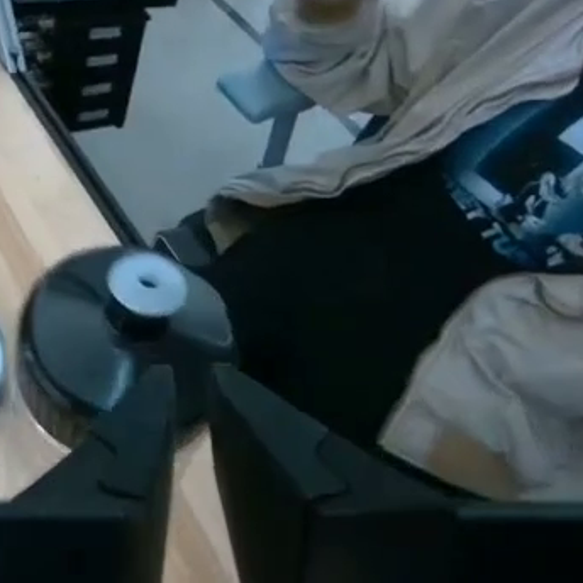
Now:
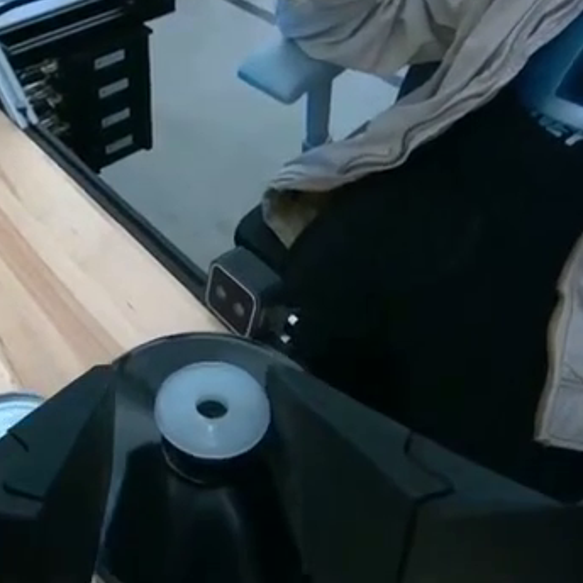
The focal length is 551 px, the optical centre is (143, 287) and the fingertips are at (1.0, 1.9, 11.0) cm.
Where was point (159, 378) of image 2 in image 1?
[110, 260]
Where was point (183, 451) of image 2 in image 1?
[123, 305]
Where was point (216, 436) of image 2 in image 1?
[148, 299]
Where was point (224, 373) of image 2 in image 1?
[160, 262]
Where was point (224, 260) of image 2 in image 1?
[168, 234]
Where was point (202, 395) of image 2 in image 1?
[143, 273]
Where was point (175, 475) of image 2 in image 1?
[114, 326]
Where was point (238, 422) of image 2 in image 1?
[164, 294]
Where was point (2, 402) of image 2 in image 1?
out of view
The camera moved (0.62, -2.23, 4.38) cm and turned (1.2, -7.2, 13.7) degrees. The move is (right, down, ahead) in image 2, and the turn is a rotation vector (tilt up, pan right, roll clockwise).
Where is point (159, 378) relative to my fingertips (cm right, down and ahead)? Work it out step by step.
Same point in image 1: (110, 260)
Lens distortion: small
Corrected for the turn = (110, 260) rotated by (-1.2, 7.2, -13.7) degrees = (175, 272)
Parallax in y = 272 - 378 = -106 px
Pixels from centre = 272 - 287 = -15 px
Depth = (focal length · move down - pixels from centre · move ahead) / parallax = (551 · (-2.23) - (-15) · 4.38) / (-106) = (-1228.73 - (-65.7)) / (-106) = -1163.03 / (-106) = 11.0 cm
Right of the camera = (x - centre x) · depth / focal length = (159 - 143) · 11.0 / 551 = 0.3 cm
Down from the camera = (y - centre y) · depth / focal length = (378 - 287) · 11.0 / 551 = 1.8 cm
Offset = (right, down, depth) - fingertips = (0.3, 1.8, 11.0) - (1.0, 1.9, 11.0) = (-0.7, -0.1, 0.0) cm
If I closed now, would that point be between the fingertips? yes
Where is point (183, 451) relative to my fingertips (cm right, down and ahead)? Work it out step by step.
Same point in image 1: (123, 305)
Lens distortion: small
Corrected for the turn = (123, 305) rotated by (-1.2, 7.2, -13.7) degrees = (198, 313)
Parallax in y = 313 - 451 = -138 px
Pixels from centre = 313 - 287 = 26 px
Depth = (focal length · move down - pixels from centre · move ahead) / parallax = (551 · (-2.23) - 26 · 4.38) / (-138) = (-1228.73 - 113.88) / (-138) = -1342.61 / (-138) = 9.7 cm
Right of the camera = (x - centre x) · depth / focal length = (183 - 143) · 9.7 / 551 = 0.7 cm
Down from the camera = (y - centre y) · depth / focal length = (451 - 287) · 9.7 / 551 = 2.9 cm
Offset = (right, down, depth) - fingertips = (0.7, 2.9, 9.7) - (1.0, 1.9, 11.0) = (-0.3, 1.0, -1.3) cm
If I closed now, would that point be between the fingertips? yes
